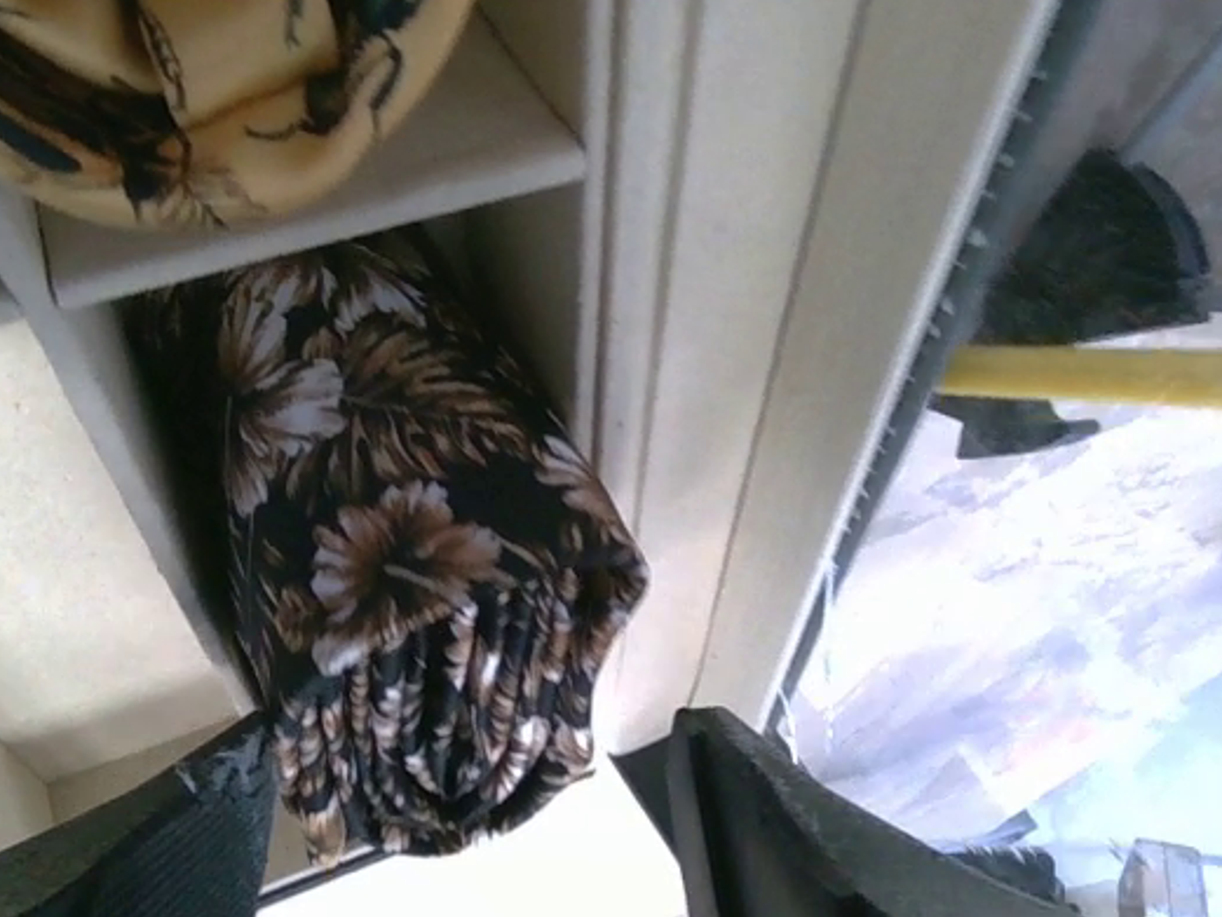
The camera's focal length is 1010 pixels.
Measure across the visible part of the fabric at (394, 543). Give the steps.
Physical span ~ 5.0 cm
Endpoints: (231, 596), (595, 478)
Apparent span = sqrt((595 - 231)**2 + (596 - 478)**2) = 383 px
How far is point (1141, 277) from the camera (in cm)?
21.1
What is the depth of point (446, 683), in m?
0.154
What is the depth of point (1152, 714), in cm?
75.4
